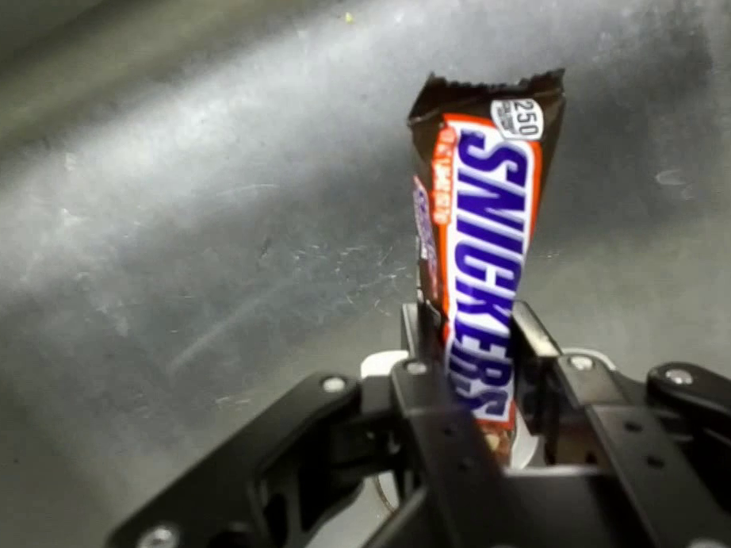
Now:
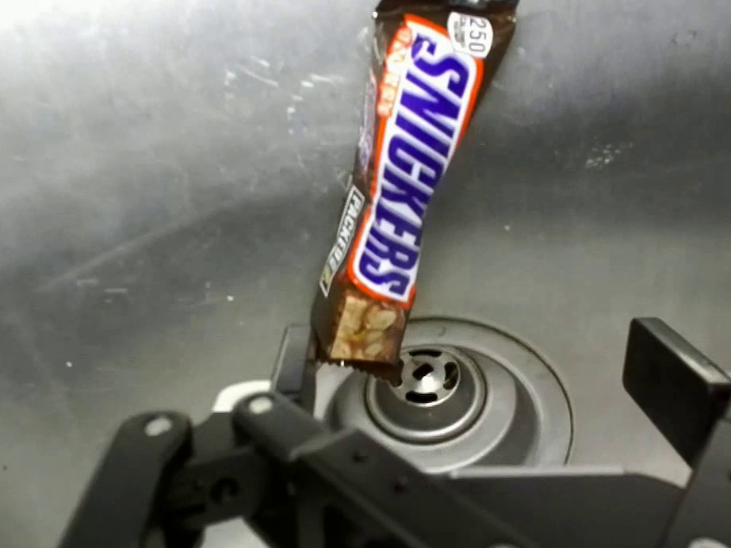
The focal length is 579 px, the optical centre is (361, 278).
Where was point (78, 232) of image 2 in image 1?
[215, 368]
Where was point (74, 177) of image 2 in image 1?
[208, 335]
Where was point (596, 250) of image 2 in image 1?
[559, 316]
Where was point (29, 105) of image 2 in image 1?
[176, 298]
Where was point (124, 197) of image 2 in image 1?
[240, 342]
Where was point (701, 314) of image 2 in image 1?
[646, 344]
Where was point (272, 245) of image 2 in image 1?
[340, 353]
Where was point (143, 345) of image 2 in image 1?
hidden
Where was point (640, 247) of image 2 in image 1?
[589, 309]
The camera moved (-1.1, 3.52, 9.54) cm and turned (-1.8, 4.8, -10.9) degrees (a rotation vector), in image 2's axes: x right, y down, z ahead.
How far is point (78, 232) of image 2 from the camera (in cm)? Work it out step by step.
Match in image 1: (215, 368)
Lens distortion: small
Corrected for the turn = (215, 368) rotated by (1.8, -4.8, 10.9) degrees = (150, 317)
Shift in y = 317 − 232 = 85 px
Pixels from centre = 317 − 278 = 39 px
Depth = (focal length × move down − pixels from centre × move ahead) ÷ shift = (579 × 3.52 − 39 × 9.54) ÷ 85 = (2038.08 − 372.06) ÷ 85 = 1666.02 ÷ 85 = 19.6 cm
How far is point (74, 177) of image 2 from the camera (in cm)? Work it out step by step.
Match in image 1: (208, 335)
Lens distortion: small
Corrected for the turn = (208, 335) rotated by (1.8, -4.8, 10.9) degrees = (149, 283)
Shift in y = 283 − 177 = 106 px
Pixels from centre = 283 − 278 = 5 px
Depth = (focal length × move down − pixels from centre × move ahead) ÷ shift = (579 × 3.52 − 5 × 9.54) ÷ 106 = (2038.08 − 47.7) ÷ 106 = 1990.38 ÷ 106 = 18.8 cm
